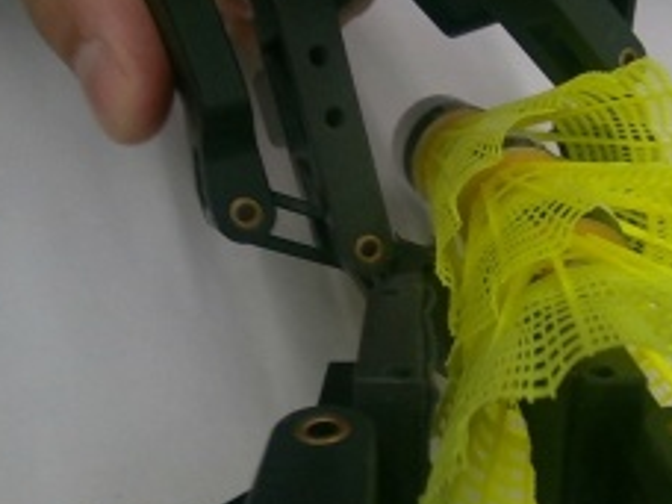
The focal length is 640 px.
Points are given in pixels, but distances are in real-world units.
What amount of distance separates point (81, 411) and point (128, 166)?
0.067 m

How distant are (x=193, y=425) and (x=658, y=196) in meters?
0.110

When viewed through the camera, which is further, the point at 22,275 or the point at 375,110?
the point at 375,110

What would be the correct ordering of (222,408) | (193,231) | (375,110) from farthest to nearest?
(375,110), (193,231), (222,408)

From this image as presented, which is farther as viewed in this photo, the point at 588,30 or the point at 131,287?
the point at 131,287

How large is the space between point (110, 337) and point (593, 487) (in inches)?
4.76

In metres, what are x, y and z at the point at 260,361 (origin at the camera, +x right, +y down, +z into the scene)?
(-0.018, 0.027, 0.159)

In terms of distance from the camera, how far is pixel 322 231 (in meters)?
0.118

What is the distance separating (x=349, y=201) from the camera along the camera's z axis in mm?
112

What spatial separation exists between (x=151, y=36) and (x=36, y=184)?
0.083 m

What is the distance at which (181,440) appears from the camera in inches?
5.81

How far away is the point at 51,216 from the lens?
170 millimetres

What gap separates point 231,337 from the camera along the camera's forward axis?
0.161m

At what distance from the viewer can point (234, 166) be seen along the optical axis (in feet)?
0.352

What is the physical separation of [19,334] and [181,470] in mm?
49

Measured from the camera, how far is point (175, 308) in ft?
0.535

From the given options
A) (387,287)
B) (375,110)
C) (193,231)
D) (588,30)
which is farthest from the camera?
(375,110)

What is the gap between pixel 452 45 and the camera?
0.739ft

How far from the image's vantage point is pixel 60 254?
166 mm

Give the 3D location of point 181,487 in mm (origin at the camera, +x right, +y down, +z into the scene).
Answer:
(-33, 52, 143)

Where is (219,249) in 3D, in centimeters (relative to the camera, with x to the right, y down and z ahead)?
(-3.0, -0.1, 17.3)

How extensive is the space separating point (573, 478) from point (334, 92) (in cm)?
7.1

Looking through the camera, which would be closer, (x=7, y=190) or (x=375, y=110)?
(x=7, y=190)
